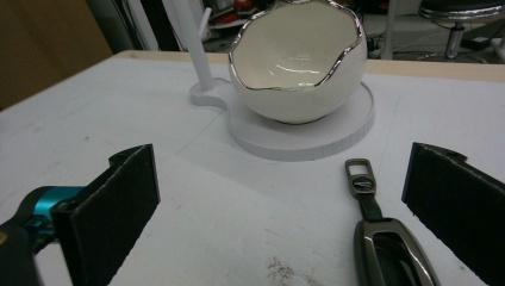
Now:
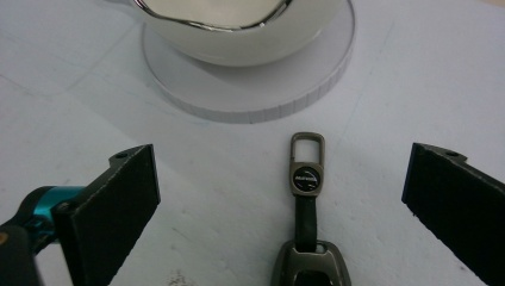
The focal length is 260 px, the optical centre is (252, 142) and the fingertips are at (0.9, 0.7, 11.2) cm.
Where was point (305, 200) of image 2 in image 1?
[366, 197]
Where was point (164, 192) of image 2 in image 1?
[254, 207]
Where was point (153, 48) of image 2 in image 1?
[235, 123]
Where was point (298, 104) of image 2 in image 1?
[345, 143]
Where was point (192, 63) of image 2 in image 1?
[264, 127]
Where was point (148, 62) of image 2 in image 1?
[231, 132]
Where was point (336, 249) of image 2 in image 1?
[399, 221]
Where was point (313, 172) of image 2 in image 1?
[367, 179]
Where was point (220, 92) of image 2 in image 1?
[288, 140]
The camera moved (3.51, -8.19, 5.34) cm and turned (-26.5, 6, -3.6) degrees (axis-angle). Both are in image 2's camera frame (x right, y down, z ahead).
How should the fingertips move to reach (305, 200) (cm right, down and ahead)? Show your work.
Same point in image 1: (366, 197)
Lens distortion: small
With the camera's turn undone = (366, 197) rotated by (26.5, -6, 3.6) degrees = (335, 81)
Parallax in y = 81 - 200 = -119 px
Pixels from centre = 81 - 142 = -61 px
Depth = (focal length × move down - pixels from centre × move ahead) / parallax = (260 × (-8.19) - (-61) × 5.34) / (-119) = (-2129.4 - (-325.74)) / (-119) = -1803.66 / (-119) = 15.2 cm
Right of the camera = (x - centre x) × depth / focal length = (305 - 252) × 15.2 / 260 = 3.1 cm
Down from the camera = (y - centre y) × depth / focal length = (200 - 142) × 15.2 / 260 = 3.4 cm
Offset = (right, down, depth) - fingertips = (3.1, 3.4, 15.2) - (0.9, 0.7, 11.2) = (2.2, 2.7, 4.0) cm
Would the fingertips close on that exact spot? no
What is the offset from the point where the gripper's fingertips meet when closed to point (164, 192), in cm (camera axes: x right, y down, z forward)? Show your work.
Same point in image 1: (254, 207)
Lens distortion: small
With the camera's turn undone = (254, 207) rotated by (26.5, -6, 3.6) degrees = (226, 84)
Parallax in y = 84 - 192 = -108 px
Pixels from centre = 84 - 142 = -58 px
Depth = (focal length × move down - pixels from centre × move ahead) / parallax = (260 × (-8.19) - (-58) × 5.34) / (-108) = (-2129.4 - (-309.72)) / (-108) = -1819.68 / (-108) = 16.8 cm
Right of the camera = (x - centre x) × depth / focal length = (164 - 252) × 16.8 / 260 = -5.7 cm
Down from the camera = (y - centre y) × depth / focal length = (192 - 142) × 16.8 / 260 = 3.2 cm
Offset = (right, down, depth) - fingertips = (-5.7, 3.2, 16.8) - (0.9, 0.7, 11.2) = (-6.6, 2.5, 5.6) cm
Would the fingertips close on that exact spot? no
